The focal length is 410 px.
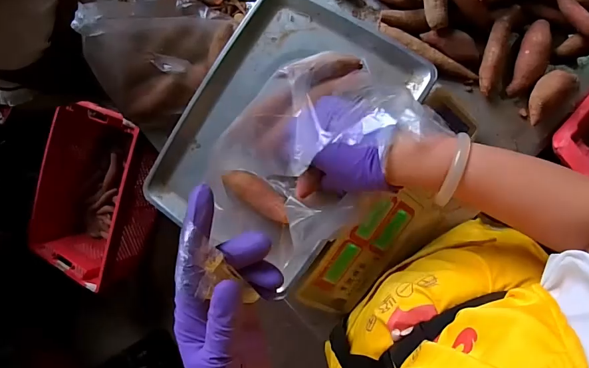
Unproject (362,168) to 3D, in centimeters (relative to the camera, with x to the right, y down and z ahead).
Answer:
(6.2, -1.4, 36.9)

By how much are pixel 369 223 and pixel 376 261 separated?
0.061m

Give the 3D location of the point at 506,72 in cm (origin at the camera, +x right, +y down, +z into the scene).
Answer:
(30.5, -16.9, 52.0)

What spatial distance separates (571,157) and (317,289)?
39.5 centimetres

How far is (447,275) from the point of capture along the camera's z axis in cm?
37.1

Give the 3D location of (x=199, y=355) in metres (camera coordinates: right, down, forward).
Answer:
(-0.063, 0.113, 0.249)

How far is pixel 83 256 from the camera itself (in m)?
1.453

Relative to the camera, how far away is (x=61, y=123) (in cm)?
142.5

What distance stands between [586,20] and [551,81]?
0.409ft

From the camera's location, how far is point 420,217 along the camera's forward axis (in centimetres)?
51.7

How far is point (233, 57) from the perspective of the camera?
51.7cm

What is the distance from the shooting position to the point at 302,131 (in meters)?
0.392

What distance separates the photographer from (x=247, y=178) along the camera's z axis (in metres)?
0.483

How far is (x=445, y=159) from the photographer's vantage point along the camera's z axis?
0.337 metres

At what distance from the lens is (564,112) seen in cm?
51.2

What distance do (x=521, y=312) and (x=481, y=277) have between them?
0.448ft
